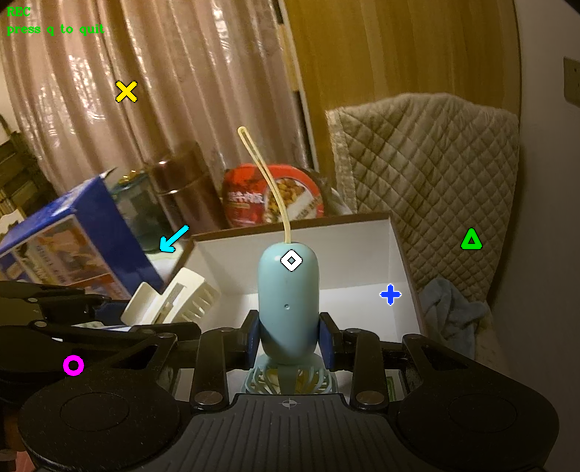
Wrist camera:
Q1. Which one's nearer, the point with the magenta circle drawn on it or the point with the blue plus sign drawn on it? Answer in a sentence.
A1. From the camera's viewpoint, the closer of the point with the magenta circle drawn on it and the point with the blue plus sign drawn on it is the point with the magenta circle drawn on it.

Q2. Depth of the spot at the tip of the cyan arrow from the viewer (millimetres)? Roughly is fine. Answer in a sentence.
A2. Looking through the camera, the spot at the tip of the cyan arrow is about 543 millimeters away.

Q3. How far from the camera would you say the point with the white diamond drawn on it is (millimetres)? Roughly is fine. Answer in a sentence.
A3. The camera sees the point with the white diamond drawn on it at a depth of 122 millimeters.

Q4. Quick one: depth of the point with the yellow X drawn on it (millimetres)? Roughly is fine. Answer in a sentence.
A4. From the viewpoint of this photo, the point with the yellow X drawn on it is 1052 millimeters away.

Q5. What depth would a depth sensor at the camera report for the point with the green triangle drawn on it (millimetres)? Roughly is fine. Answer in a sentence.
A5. The depth at the point with the green triangle drawn on it is 519 millimeters.

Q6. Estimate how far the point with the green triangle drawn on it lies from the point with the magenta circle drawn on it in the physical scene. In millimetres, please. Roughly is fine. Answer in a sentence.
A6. The point with the green triangle drawn on it lies at a distance from the point with the magenta circle drawn on it of about 663 millimeters.

